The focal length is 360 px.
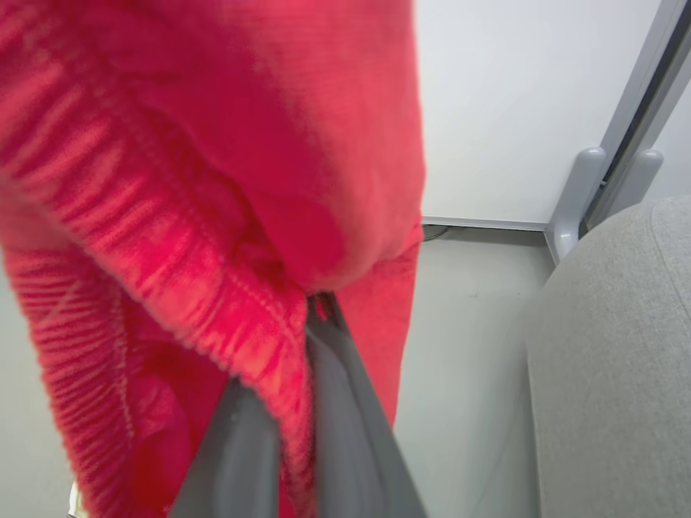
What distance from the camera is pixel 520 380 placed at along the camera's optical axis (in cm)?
57.9

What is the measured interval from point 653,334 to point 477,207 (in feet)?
1.51

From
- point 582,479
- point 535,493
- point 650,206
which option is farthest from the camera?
point 535,493

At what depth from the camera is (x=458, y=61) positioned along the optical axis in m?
0.52

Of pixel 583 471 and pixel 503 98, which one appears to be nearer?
pixel 583 471

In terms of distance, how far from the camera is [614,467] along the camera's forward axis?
0.26 metres

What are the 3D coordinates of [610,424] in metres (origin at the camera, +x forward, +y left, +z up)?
(0.278, -0.197, -0.123)

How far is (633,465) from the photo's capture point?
24.6cm

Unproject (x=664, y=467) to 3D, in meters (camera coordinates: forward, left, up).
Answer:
(0.225, -0.196, -0.128)

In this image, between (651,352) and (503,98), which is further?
(503,98)

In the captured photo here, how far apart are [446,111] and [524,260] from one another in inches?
13.83

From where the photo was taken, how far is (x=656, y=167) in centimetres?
58.6

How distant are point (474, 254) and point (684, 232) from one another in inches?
17.84

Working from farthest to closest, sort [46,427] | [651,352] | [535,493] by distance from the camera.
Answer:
[46,427] > [535,493] > [651,352]

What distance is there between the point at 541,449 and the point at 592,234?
0.23 meters

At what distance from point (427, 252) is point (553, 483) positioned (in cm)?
48.7

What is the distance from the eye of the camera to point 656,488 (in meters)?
0.22

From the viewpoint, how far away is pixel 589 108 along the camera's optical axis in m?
0.54

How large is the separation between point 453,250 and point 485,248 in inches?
2.57

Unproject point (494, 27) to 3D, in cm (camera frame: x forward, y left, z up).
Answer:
(48.7, -20.1, 31.3)

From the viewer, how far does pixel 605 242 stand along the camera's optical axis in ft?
1.20

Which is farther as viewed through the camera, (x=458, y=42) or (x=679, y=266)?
(x=458, y=42)

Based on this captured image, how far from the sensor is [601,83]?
518mm
